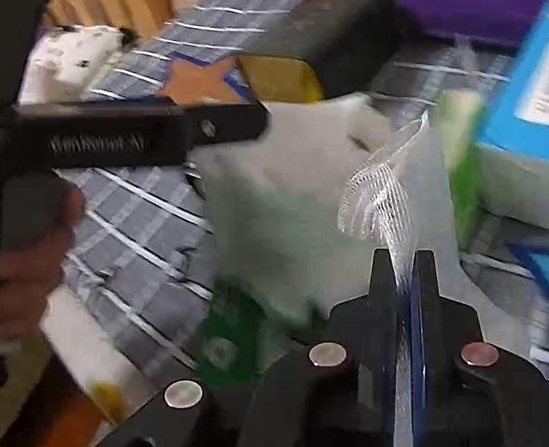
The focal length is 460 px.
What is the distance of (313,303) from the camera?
0.702ft

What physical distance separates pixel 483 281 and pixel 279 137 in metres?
0.13

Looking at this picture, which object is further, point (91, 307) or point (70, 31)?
point (70, 31)

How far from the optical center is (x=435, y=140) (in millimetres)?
135

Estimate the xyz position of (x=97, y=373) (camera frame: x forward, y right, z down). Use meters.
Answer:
(0.270, -0.118, 0.097)

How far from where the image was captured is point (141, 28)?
3.622 feet

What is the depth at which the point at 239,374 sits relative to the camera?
0.757 ft

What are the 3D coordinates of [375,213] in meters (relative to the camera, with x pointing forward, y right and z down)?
(0.120, 0.027, -0.003)

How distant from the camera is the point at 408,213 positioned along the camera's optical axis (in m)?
0.12

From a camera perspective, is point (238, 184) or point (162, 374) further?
point (162, 374)

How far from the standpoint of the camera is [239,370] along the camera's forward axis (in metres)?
0.23

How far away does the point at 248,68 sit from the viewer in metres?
0.34

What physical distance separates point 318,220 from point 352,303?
0.378 ft

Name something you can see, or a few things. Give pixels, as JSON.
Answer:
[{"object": "clear mesh-edged plastic bag", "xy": [402, 190]}]

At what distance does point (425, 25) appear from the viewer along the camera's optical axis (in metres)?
0.34

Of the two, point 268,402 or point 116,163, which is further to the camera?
point 116,163

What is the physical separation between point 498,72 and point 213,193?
23.1 centimetres

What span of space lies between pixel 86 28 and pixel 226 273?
1.47 metres
